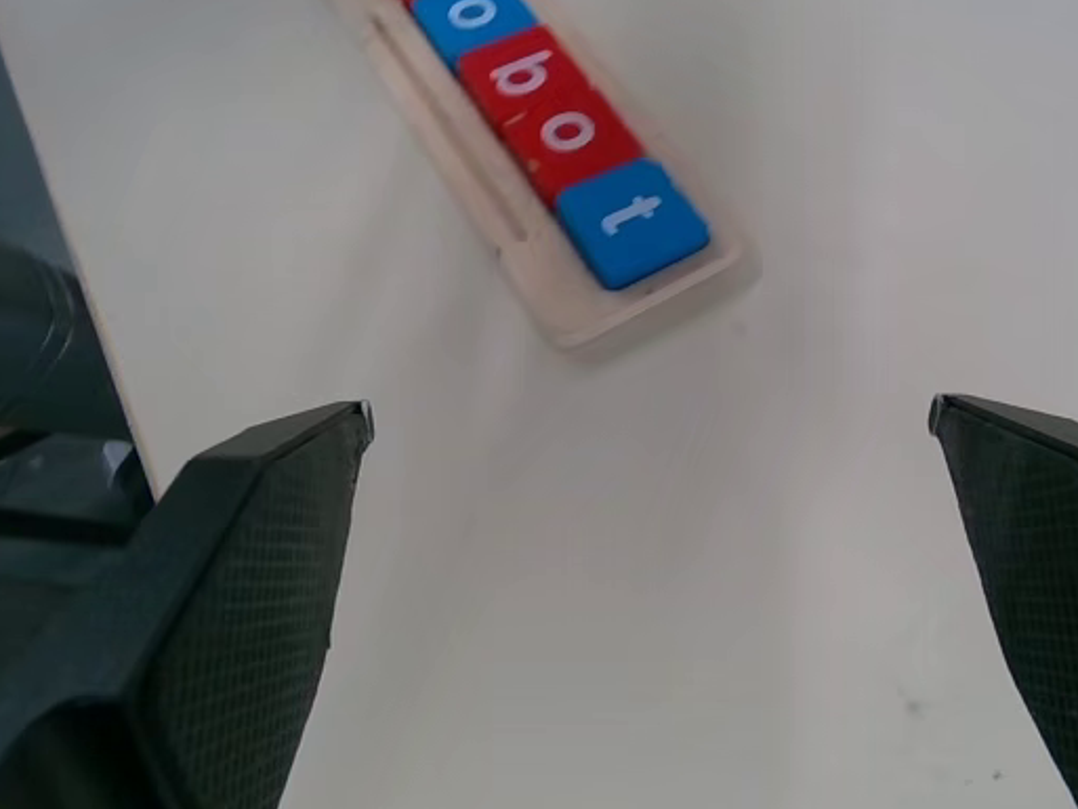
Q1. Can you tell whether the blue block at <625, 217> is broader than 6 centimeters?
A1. no

